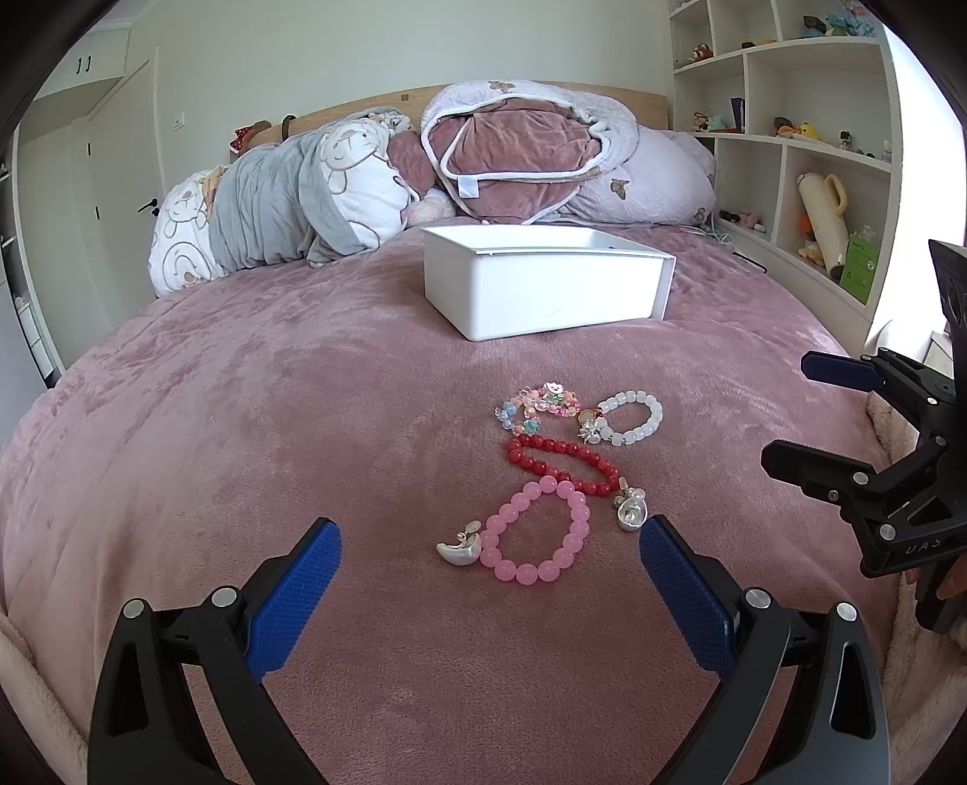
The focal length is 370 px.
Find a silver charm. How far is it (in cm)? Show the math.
Pixel: (460, 548)
Endpoints: (444, 560), (480, 536)
Size in pixels = √((480 - 444)² + (560 - 536)²) = 43 px
Actual size ≈ 2.4 cm
Distance from the camera = focal length · actual size / size in pixels = 370 · 2.4 / 43 = 20.7 cm
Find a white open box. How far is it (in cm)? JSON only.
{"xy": [544, 287], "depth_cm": 37.1}
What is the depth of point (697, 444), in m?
0.265
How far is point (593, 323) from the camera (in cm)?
43.8
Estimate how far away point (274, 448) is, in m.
0.220
